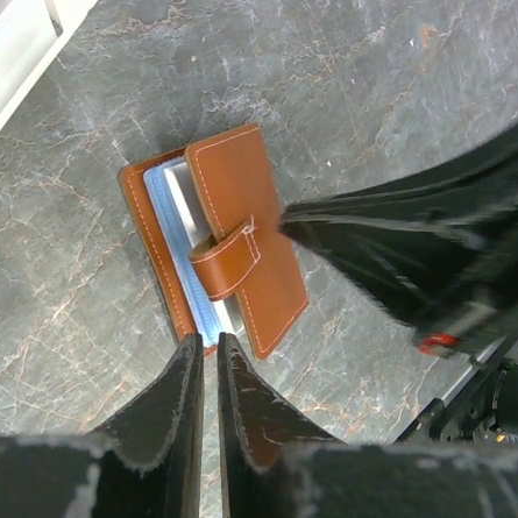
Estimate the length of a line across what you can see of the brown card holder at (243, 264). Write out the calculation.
Actual span ≈ 10.3 cm
Edge pixels: (186, 147), (261, 358)
Apparent span = √((261 − 186)² + (358 − 147)²) = 224 px
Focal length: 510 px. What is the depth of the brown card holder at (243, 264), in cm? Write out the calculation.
Depth = focal length × actual span ÷ apparent span = 510 × 10.3 ÷ 224 = 23.5 cm
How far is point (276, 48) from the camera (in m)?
0.280
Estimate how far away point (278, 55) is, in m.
0.281
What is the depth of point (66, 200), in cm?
21.9
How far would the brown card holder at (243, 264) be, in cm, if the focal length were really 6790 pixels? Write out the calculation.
Depth = focal length × actual span ÷ apparent span = 6790 × 10.3 ÷ 224 = 312.2 cm
